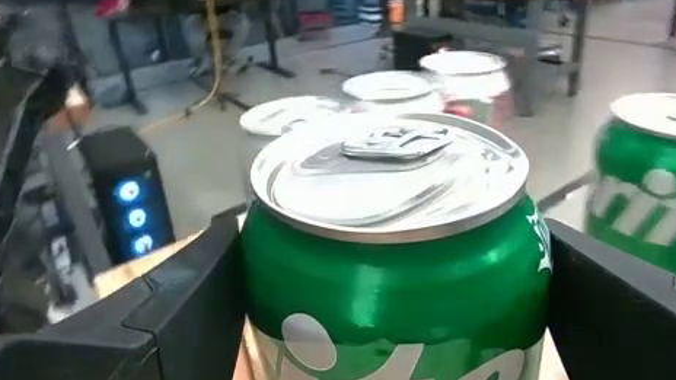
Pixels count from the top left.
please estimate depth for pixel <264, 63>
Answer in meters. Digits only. 4.40
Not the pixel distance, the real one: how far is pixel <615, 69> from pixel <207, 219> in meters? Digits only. 3.26
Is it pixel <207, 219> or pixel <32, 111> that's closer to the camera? pixel <32, 111>
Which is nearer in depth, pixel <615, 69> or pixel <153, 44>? pixel <615, 69>
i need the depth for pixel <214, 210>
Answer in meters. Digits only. 2.31
